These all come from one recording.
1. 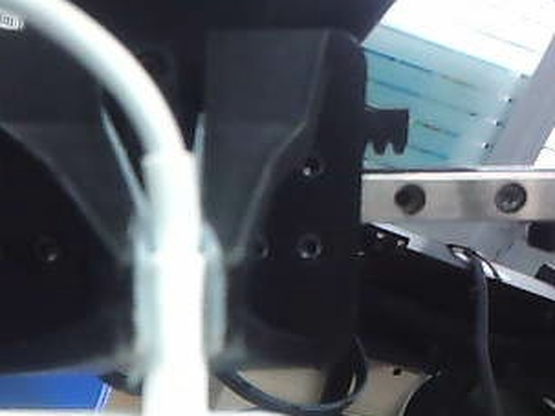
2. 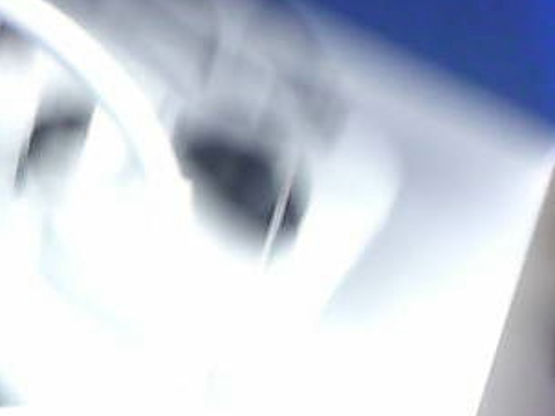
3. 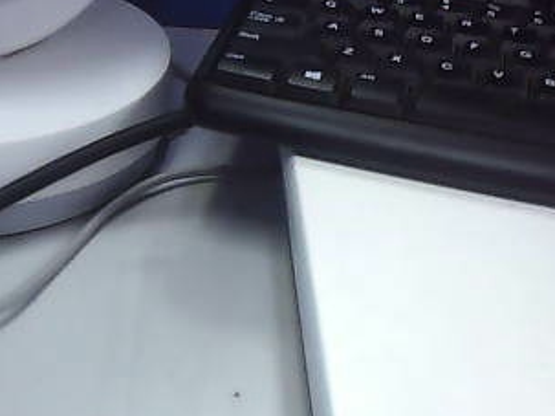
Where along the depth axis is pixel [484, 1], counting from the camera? roughly 38.3 cm
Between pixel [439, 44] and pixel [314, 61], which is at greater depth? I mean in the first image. pixel [439, 44]
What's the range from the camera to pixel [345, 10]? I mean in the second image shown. roughly 76.9 cm
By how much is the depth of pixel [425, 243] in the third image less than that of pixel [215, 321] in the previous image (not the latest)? 22.2 cm
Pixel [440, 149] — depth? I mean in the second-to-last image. roughly 72.2 cm
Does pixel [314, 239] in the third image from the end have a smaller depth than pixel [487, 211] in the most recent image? yes
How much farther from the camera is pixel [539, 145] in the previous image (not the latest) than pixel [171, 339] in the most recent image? 46.4 cm
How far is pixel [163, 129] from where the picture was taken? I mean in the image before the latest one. roughly 60.4 cm
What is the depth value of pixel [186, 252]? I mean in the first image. roughly 8.8 cm
